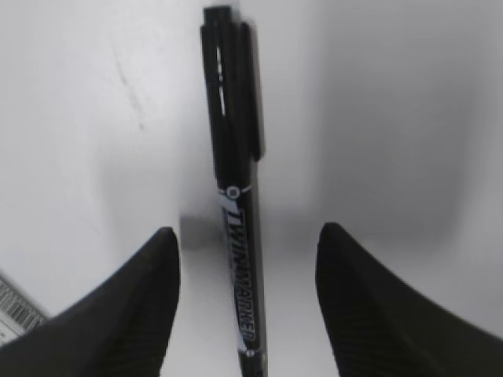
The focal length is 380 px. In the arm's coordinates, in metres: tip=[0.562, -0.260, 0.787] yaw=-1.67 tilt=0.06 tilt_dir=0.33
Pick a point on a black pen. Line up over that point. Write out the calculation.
Black pen: pixel (228, 51)
Spot straight below the gripper: (249, 254)
Gap right in the picture ≈ -0.005 m
Gap up in the picture ≈ 0.061 m
Picture right, in the arm's axes = (cos(yaw), sin(yaw)) = (cos(-1.67), sin(-1.67)) = (-0.099, -0.995)
Picture up, in the arm's axes = (-sin(yaw), cos(yaw)) = (0.995, -0.099)
Move = gap right × picture right + gap up × picture up = -0.005 × (-0.099, -0.995) + 0.061 × (0.995, -0.099) = (0.061, -0.001) m
New position = tip + move = (0.562, -0.260) + (0.061, -0.001) = (0.623, -0.261) m
Distance to move = √(0.061² + (-0.001)²) = 0.061 m
Lined up to begin with (within 0.02 m)? 0.061 ≥ 0.02, so no
